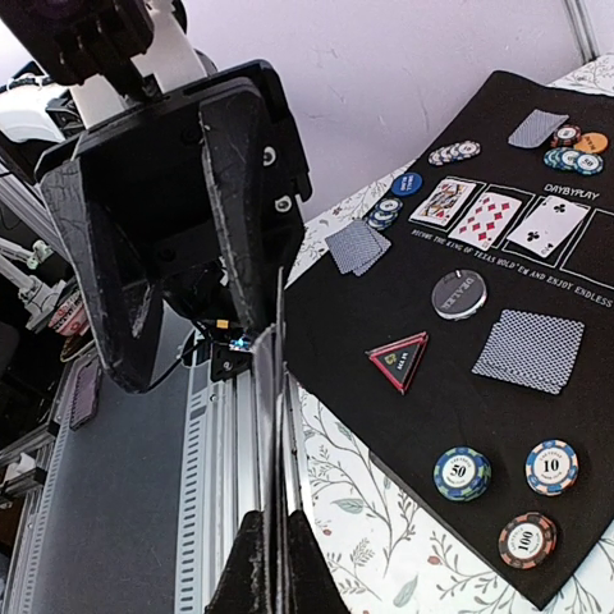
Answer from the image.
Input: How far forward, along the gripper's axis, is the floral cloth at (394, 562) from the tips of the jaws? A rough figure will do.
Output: Still 12 cm.
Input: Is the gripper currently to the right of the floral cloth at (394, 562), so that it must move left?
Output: no
